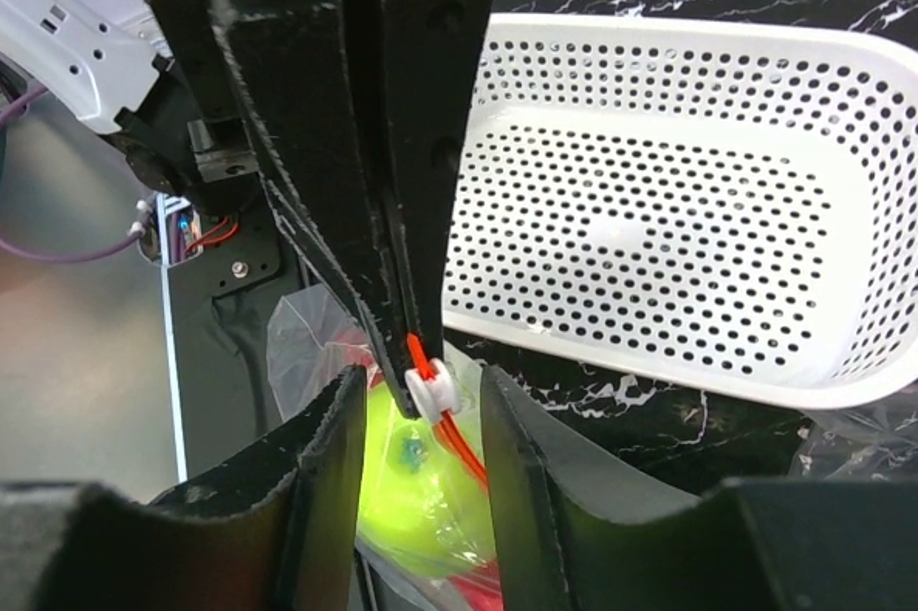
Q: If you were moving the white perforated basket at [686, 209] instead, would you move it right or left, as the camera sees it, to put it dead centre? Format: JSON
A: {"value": "left"}
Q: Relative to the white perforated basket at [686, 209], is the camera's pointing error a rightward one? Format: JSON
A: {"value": "no"}
